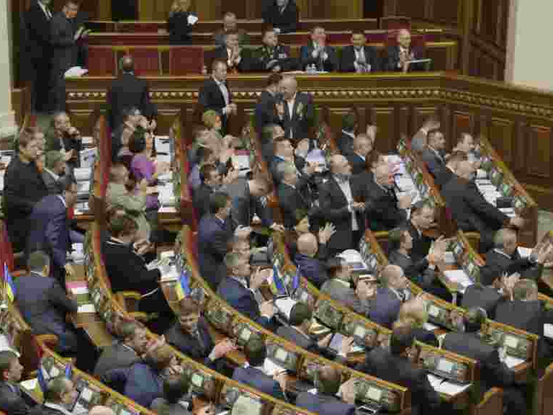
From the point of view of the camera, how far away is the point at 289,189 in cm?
1955

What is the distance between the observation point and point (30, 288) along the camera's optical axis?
1533 cm

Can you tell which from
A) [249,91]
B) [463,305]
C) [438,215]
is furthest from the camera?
[249,91]

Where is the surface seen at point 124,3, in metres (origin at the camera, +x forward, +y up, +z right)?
(32.75, 2.68, -2.01)

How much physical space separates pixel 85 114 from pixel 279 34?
3.74m

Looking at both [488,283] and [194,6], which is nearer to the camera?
[488,283]

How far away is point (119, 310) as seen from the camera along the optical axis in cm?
1503

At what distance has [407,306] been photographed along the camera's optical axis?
580 inches

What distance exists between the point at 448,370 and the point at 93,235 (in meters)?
3.23

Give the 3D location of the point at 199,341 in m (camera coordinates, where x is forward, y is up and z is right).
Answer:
(14.67, -0.79, -0.45)

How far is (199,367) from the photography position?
13648mm

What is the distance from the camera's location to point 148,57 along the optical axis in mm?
27373

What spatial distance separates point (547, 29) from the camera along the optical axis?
998 inches

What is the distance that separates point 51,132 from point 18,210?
2765 millimetres

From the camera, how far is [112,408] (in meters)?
12.7

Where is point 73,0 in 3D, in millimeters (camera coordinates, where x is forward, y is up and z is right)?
(28106, 2345, -2296)

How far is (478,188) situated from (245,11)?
13.0 metres

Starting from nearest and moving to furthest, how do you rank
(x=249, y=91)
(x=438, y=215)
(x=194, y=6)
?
(x=438, y=215)
(x=249, y=91)
(x=194, y=6)

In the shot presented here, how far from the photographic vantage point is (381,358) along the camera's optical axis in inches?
550

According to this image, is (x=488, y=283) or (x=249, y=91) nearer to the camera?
(x=488, y=283)

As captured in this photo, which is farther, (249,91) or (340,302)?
(249,91)

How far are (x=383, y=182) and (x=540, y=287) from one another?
2.18m

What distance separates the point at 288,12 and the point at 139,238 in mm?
11830
